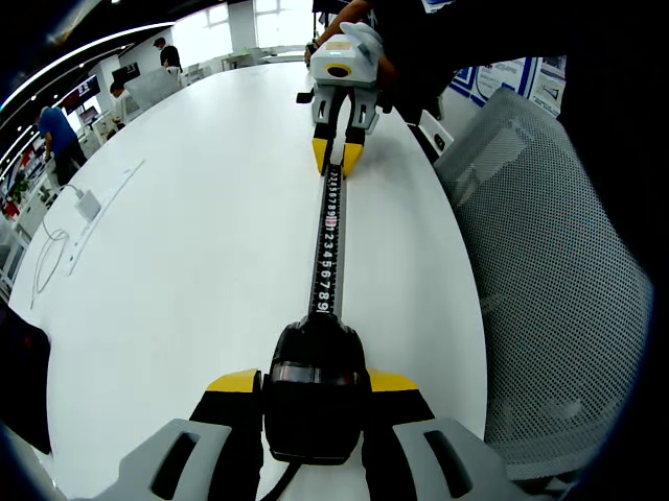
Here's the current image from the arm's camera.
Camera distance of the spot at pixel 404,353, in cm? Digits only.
16.4
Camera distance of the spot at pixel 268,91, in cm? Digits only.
54.4
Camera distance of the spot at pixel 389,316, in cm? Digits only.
18.1
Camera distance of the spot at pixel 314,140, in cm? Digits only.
25.0
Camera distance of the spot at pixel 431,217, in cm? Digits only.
24.3
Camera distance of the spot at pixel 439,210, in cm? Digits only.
25.1
